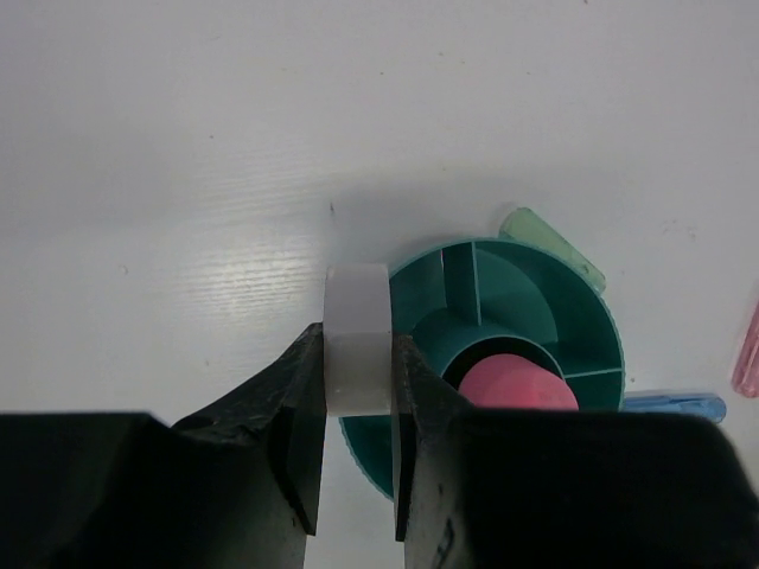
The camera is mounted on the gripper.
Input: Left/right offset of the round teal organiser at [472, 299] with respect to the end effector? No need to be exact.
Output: right 5cm
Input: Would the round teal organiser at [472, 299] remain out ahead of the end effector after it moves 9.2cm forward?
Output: no
